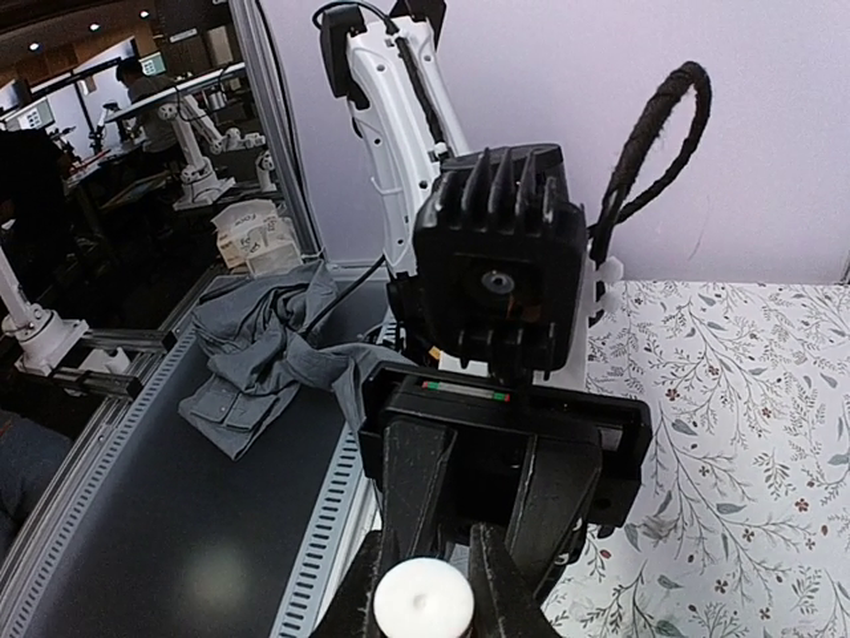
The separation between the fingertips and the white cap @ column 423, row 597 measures 37 millimeters.
